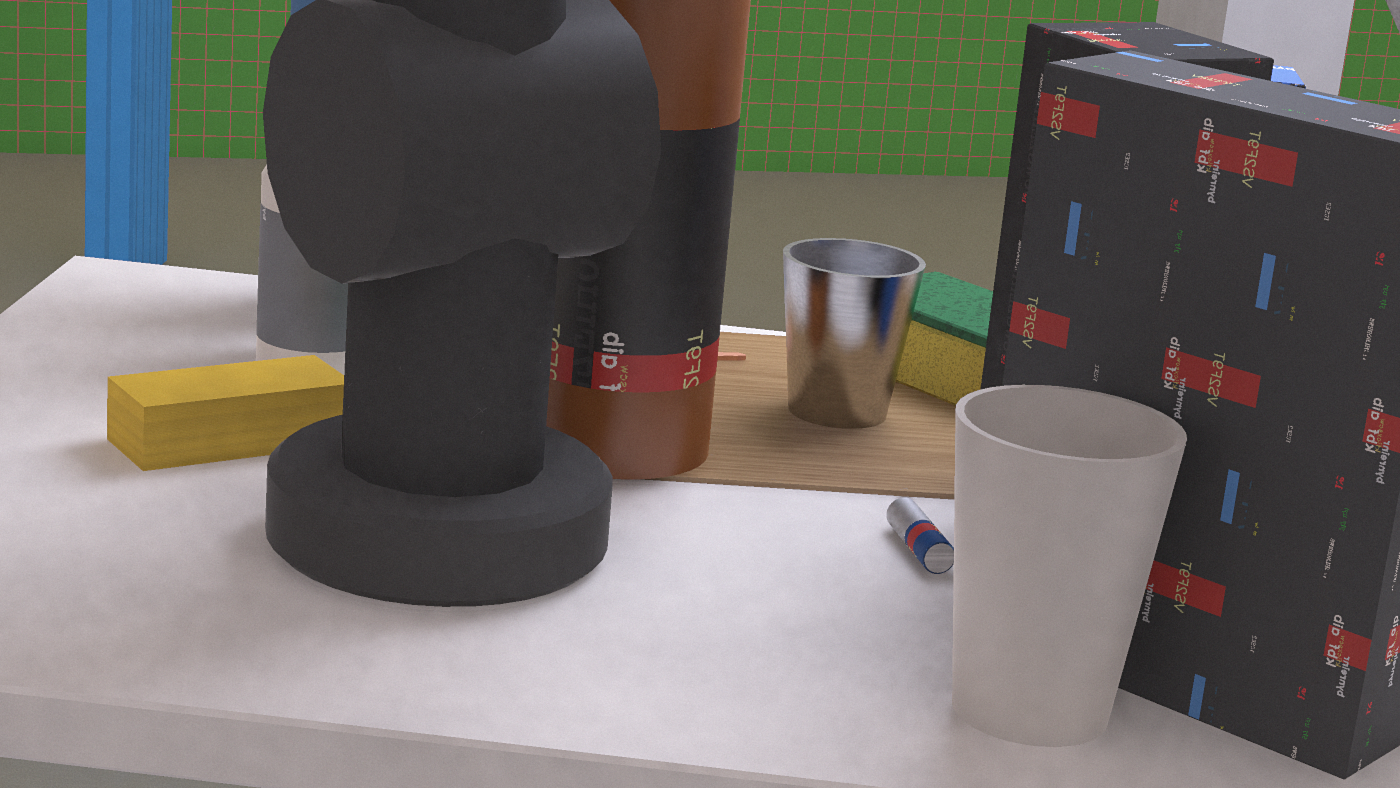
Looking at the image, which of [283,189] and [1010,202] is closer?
[283,189]

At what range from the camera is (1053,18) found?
4.95 meters

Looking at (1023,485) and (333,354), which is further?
(333,354)

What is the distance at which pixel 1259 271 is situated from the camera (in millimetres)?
842

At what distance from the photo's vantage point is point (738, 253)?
4282 millimetres

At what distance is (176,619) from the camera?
0.90 meters

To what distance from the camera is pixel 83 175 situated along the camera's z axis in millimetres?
4400

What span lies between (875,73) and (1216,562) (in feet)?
13.38

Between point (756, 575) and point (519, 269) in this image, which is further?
point (756, 575)

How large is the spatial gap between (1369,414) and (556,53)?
31.9cm

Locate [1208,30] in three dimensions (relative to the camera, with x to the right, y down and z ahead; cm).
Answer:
(44.9, -32.1, 217.5)

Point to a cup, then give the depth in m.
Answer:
(1052, 554), 0.830 m

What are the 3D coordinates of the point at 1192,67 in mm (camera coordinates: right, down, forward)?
(180, -119, 901)

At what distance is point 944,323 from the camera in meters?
1.20

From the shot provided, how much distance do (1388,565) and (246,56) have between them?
12.929 ft

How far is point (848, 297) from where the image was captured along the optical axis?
3.713 ft

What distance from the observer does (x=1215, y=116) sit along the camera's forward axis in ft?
2.76

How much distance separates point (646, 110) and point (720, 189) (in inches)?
5.06
